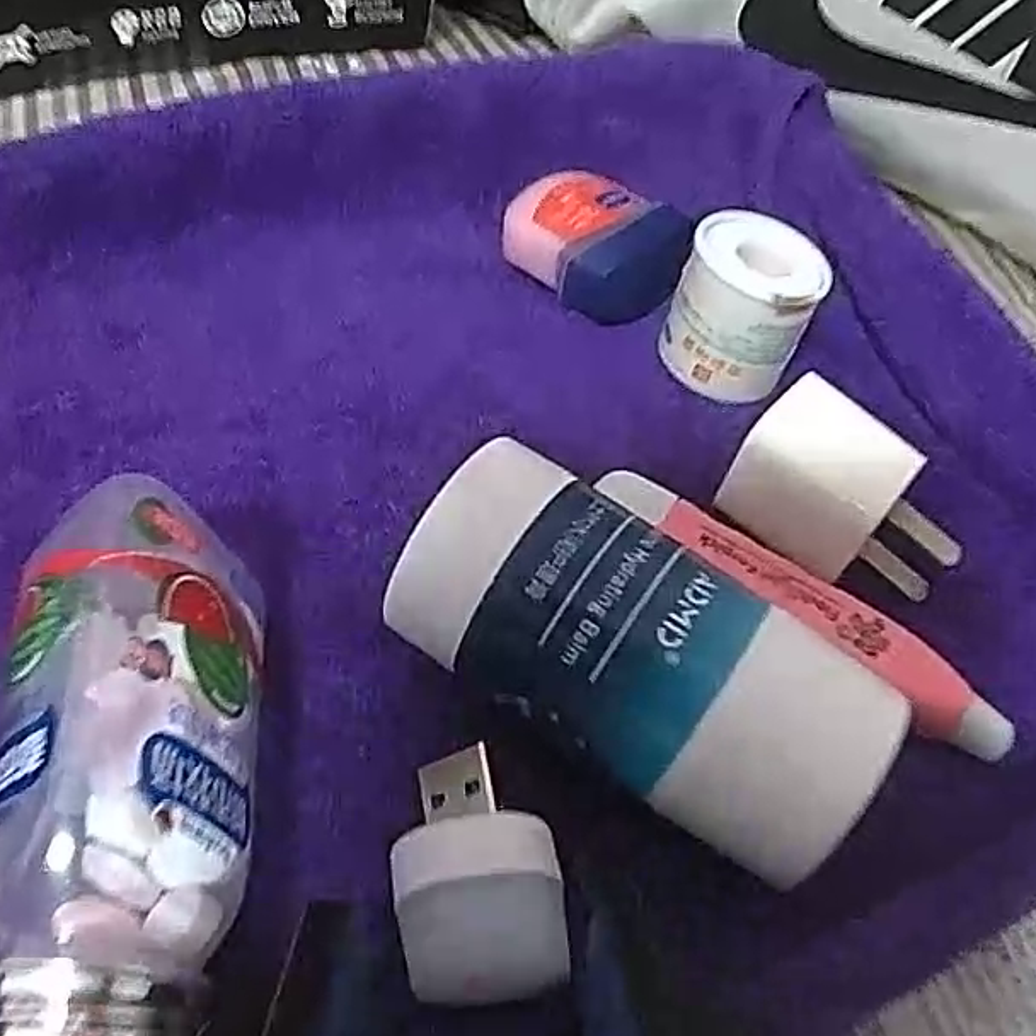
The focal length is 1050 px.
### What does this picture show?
It shows a collection of small household and personal items lying on a purple cloth.

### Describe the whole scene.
Several small everyday items are spread out on a purple cloth, including a white and blue balm bottle, a pink tube, a white plug, a small white spool-like container, a pink and dark blue container and a white USB device. A clear bottle of pale candies with watermelon pictures lies on the left. Behind the cloth are a striped surface, part of a black box and a white item with black markings.

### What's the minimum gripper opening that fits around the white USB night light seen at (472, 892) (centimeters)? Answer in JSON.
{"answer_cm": 2.2}

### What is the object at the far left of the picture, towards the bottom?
It is a clear plastic bottle with watermelon pictures, holding pale pink and white candies.

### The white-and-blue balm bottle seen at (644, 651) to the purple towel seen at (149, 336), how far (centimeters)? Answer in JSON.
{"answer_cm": 12.8}

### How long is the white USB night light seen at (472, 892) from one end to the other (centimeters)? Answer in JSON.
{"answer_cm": 3.5}

